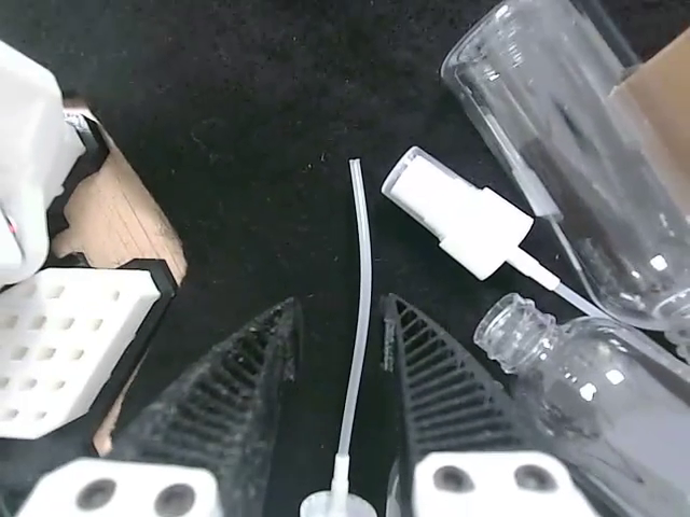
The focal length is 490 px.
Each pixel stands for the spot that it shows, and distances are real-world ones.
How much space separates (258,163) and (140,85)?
0.049 meters

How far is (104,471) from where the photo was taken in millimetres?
76

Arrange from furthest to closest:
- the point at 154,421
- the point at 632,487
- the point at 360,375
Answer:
the point at 360,375 > the point at 632,487 > the point at 154,421

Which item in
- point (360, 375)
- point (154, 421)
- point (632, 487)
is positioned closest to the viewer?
point (154, 421)

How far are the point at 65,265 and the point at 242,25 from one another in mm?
99

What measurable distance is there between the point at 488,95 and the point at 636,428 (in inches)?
3.80

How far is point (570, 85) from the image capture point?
131mm

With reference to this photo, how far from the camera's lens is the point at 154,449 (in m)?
0.083

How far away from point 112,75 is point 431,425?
0.154 meters

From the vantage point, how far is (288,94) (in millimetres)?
164

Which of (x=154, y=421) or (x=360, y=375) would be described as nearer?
(x=154, y=421)

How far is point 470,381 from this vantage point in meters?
0.100

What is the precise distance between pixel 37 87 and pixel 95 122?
0.132 feet

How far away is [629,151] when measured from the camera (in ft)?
0.429

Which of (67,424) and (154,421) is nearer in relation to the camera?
(154,421)

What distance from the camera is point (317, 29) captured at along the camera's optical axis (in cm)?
16.5

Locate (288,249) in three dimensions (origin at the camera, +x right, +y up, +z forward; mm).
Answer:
(-17, 1, 162)

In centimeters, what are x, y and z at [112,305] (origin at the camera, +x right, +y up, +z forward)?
(-6.9, -1.6, 15.0)

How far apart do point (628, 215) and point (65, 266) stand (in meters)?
0.170

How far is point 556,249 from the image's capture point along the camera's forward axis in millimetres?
155

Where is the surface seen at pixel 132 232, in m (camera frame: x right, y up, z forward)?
(-0.071, 0.007, 0.168)

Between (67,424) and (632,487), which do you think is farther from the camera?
(67,424)

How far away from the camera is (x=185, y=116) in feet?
0.545
